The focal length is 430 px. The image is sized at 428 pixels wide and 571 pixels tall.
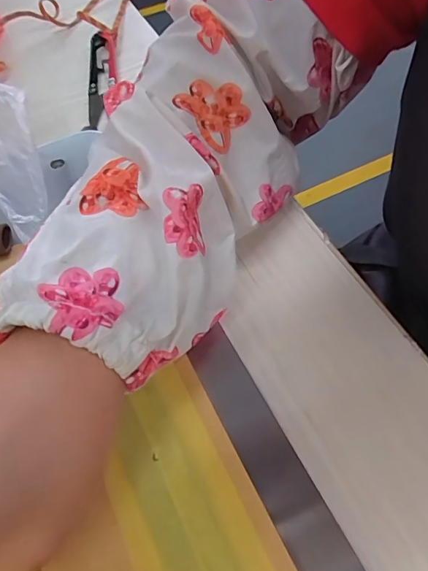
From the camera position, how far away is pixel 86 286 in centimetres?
14.9

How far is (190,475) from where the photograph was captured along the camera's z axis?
17.9cm

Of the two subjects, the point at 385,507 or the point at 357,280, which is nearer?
the point at 385,507

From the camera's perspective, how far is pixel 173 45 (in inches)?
8.20

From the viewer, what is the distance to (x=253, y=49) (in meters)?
0.200

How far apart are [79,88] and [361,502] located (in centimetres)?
31.8

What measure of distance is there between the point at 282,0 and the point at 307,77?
3.5cm

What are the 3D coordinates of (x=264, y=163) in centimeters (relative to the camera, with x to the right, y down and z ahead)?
(2.4, -6.0, 20.8)

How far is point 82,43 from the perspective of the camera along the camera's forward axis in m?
0.347

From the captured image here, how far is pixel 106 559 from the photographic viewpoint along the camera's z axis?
0.164 m

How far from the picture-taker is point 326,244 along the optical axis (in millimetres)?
242

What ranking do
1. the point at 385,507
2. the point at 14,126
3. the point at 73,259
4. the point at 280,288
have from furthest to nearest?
the point at 14,126, the point at 280,288, the point at 385,507, the point at 73,259

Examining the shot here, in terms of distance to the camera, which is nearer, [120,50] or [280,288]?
[280,288]

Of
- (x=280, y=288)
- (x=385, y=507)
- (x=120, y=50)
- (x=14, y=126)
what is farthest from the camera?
(x=120, y=50)

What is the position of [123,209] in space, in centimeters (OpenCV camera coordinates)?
(-3.5, -3.0, 16.6)

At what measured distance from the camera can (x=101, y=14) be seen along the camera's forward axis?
39.0cm

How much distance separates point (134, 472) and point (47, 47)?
0.344 m

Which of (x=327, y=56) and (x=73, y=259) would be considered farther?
(x=327, y=56)

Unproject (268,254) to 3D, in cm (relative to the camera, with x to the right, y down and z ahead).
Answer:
(3.0, -1.7, 23.7)

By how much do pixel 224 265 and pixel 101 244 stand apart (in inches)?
2.44

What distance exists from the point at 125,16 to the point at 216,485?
36.5 centimetres

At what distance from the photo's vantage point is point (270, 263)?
23.4 cm

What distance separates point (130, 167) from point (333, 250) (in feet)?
0.408
